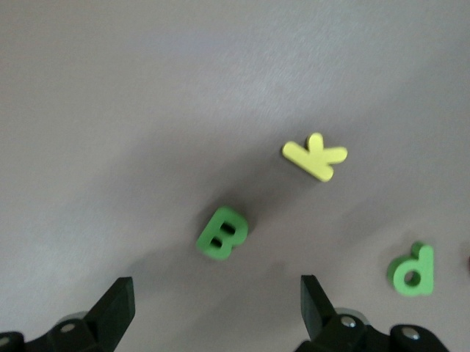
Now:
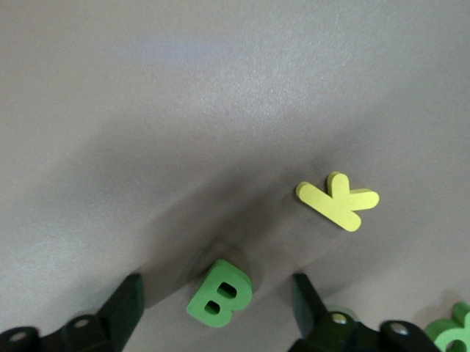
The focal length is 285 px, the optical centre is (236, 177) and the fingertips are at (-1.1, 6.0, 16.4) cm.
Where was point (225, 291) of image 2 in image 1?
[226, 229]
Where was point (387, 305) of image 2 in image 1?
[358, 246]
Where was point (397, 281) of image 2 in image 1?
[365, 224]
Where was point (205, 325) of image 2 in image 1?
[211, 259]
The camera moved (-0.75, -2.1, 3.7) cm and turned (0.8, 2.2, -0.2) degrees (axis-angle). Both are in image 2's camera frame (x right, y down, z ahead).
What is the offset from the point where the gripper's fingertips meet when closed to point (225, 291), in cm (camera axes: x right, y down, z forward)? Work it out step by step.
Same point in image 1: (226, 229)
Lens distortion: small
Without the rotation = (226, 229) rotated by (-0.8, -2.2, 0.2) degrees = (215, 233)
Disparity in y = 233 - 291 = -58 px
Pixels from centre = 233 - 177 = 56 px
Depth = (focal length · move down - pixels from centre · move ahead) / disparity = (285 · (-2.1) - 56 · 3.7) / (-58) = (-598.5 - 207.2) / (-58) = -805.7 / (-58) = 13.9 cm
Right of the camera = (x - centre x) · depth / focal length = (225 - 236) · 13.9 / 285 = -0.5 cm
Down from the camera = (y - centre y) · depth / focal length = (291 - 177) · 13.9 / 285 = 5.6 cm
Offset = (right, down, depth) - fingertips = (-0.5, 5.6, 13.9) - (-1.1, 6.0, 16.4) = (0.6, -0.4, -2.5) cm
Would the fingertips close on that exact spot? yes
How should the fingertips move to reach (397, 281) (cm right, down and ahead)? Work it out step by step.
Same point in image 1: (365, 224)
Lens distortion: small
Without the rotation = (365, 224) rotated by (-0.8, -2.2, 0.2) degrees = (352, 228)
Disparity in y = 228 - 281 = -53 px
Pixels from centre = 228 - 177 = 51 px
Depth = (focal length · move down - pixels from centre · move ahead) / disparity = (285 · (-2.1) - 51 · 3.7) / (-53) = (-598.5 - 188.7) / (-53) = -787.2 / (-53) = 14.9 cm
Right of the camera ≈ 8.6 cm
Down from the camera ≈ 5.5 cm
Offset = (right, down, depth) - fingertips = (8.6, 5.5, 14.9) - (-1.1, 6.0, 16.4) = (9.7, -0.5, -1.5) cm
Would the fingertips close on that exact spot? no
